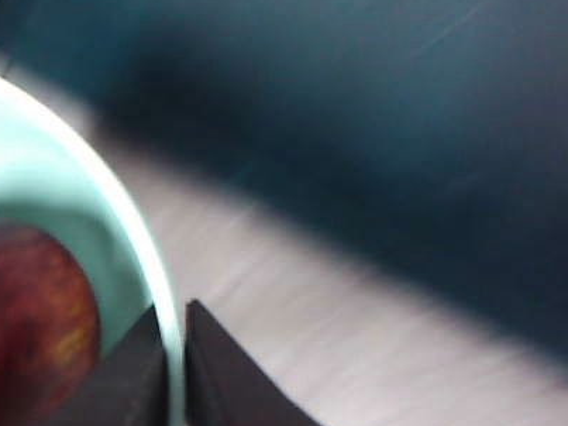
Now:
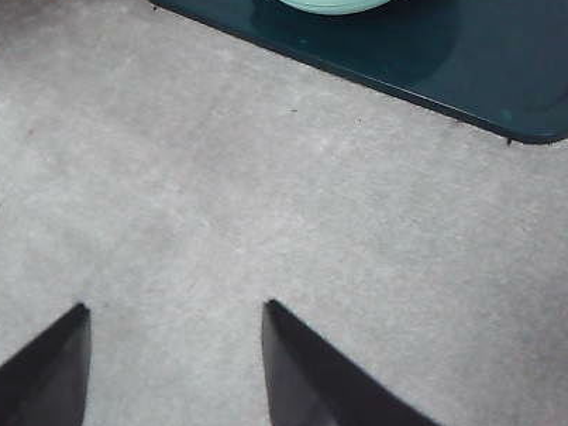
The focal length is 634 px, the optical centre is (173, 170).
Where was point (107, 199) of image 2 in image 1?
out of view
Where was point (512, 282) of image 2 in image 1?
out of view
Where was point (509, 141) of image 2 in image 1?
out of view
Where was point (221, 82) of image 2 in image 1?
hidden
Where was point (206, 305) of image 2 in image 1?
out of view
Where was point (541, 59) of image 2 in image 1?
out of view
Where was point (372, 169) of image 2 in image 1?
[353, 413]
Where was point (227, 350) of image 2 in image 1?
out of view
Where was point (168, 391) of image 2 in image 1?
out of view
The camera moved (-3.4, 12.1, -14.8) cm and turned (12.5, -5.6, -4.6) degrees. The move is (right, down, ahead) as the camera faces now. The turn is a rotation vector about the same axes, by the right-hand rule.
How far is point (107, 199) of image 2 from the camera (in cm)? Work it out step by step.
In image 1: out of view, so can't triangulate
Depth: about 35.9 cm
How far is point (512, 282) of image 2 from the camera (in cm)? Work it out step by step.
In image 1: out of view, so can't triangulate
Depth: about 27.9 cm
